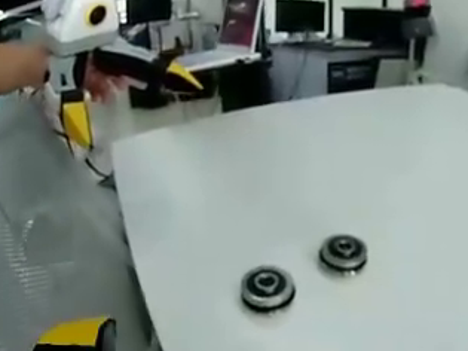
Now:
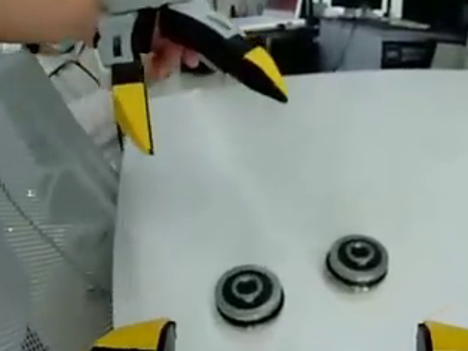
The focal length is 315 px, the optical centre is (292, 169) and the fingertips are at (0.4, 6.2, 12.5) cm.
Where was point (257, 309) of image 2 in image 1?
[276, 297]
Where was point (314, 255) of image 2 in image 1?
[308, 251]
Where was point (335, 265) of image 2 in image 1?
[327, 257]
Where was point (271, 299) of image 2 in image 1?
[286, 289]
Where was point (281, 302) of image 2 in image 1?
[293, 291]
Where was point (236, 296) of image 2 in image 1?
[259, 288]
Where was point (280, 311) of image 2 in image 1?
[293, 298]
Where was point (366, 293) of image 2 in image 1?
[354, 277]
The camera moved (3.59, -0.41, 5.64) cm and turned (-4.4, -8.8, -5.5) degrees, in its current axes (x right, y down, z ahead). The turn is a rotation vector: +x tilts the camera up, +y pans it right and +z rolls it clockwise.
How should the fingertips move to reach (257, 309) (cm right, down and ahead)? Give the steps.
Match in image 1: (276, 297)
Lens distortion: large, but it mostly cancels out here
Without the rotation = (276, 297) rotated by (4.4, 8.8, 5.5) degrees = (313, 270)
Disparity in x = 313 - 257 = 56 px
Pixels from centre = 313 - 292 = 21 px
Depth = (focal length * move right - pixels from centre * move ahead) / disparity = (315 * 3.59 - 21 * 5.64) / 56 = (1130.85 - 118.44) / 56 = 1012.41 / 56 = 18.1 cm
Right of the camera: about -2.1 cm
Down from the camera: about 8.7 cm
Offset = (right, down, depth) - fingertips = (-2.1, 8.7, 18.1) - (0.4, 6.2, 12.5) = (-2.5, 2.5, 5.6) cm
If I closed now, would that point be between the fingertips? no
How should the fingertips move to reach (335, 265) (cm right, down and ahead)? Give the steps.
Match in image 1: (327, 257)
Lens distortion: small
Without the rotation = (327, 257) rotated by (4.4, 8.8, 5.5) degrees = (368, 239)
Disparity in x = 368 - 335 = 33 px
Pixels from centre = 368 - 292 = 76 px
Depth = (focal length * move right - pixels from centre * move ahead) / disparity = (315 * 3.59 - 76 * 5.64) / 33 = (1130.85 - 428.64) / 33 = 702.21 / 33 = 21.3 cm
Right of the camera: about 3.0 cm
Down from the camera: about 6.7 cm
Offset = (right, down, depth) - fingertips = (3.0, 6.7, 21.3) - (0.4, 6.2, 12.5) = (2.6, 0.5, 8.8) cm
If I closed now, would that point be between the fingertips? no
